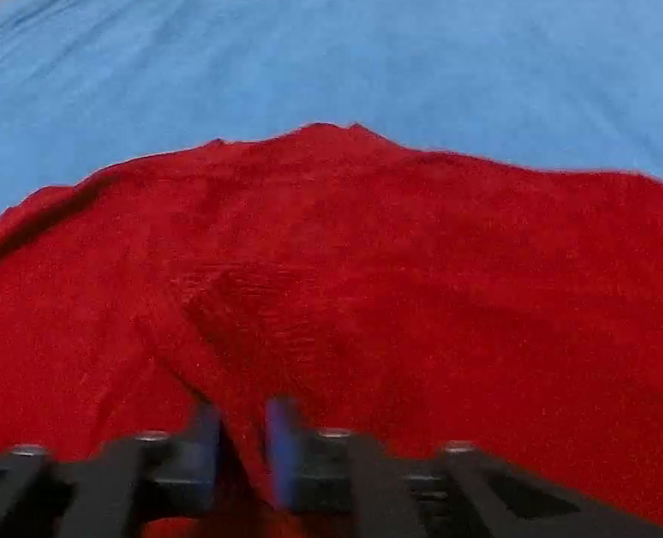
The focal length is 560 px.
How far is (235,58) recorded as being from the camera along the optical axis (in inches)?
17.00

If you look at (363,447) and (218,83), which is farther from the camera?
(218,83)

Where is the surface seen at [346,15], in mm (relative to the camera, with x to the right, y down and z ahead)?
(21, -238, 490)

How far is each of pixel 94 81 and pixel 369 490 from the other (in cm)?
47.7

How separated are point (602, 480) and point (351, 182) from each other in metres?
0.172

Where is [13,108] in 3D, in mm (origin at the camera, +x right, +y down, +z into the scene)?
(-289, -155, 444)

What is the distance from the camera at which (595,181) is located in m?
0.239

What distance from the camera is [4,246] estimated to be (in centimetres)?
24.6

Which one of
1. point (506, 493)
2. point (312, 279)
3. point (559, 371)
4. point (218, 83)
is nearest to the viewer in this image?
point (506, 493)

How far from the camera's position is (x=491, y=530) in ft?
0.216

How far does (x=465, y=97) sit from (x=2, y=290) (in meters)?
0.275

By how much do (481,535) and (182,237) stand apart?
0.641 feet

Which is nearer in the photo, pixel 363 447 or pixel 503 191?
pixel 363 447

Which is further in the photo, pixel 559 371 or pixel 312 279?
pixel 312 279

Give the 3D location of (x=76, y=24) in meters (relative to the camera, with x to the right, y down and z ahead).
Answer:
(-0.339, -0.345, 0.661)

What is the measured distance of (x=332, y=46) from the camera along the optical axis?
1.380 ft

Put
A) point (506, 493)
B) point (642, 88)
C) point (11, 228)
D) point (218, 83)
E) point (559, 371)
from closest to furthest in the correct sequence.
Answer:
point (506, 493) → point (559, 371) → point (11, 228) → point (642, 88) → point (218, 83)

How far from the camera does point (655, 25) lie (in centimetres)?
40.6

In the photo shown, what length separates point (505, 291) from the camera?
0.595ft

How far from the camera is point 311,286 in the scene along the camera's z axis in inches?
8.03

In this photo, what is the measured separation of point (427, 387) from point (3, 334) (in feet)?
0.530

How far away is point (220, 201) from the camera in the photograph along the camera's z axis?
260mm

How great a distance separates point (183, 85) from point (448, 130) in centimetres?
21.5
